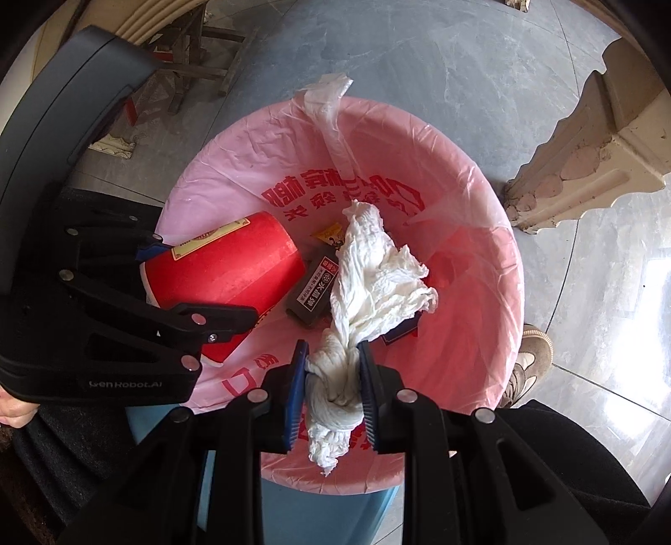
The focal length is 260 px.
pixel (218, 100) distance from viewpoint: 49.8 centimeters
pixel (362, 284) z-depth: 11.7 centimeters
distance camera to pixel (518, 190): 24.5 centimeters
viewer distance to pixel (219, 355): 13.9 centimeters
distance camera to pixel (402, 408): 6.9 centimeters
pixel (309, 241) / pixel (219, 355) distance: 20.9 centimeters
pixel (309, 241) observed depth: 32.1 centimeters
direct distance pixel (518, 190)–pixel (478, 349): 25.2 centimeters
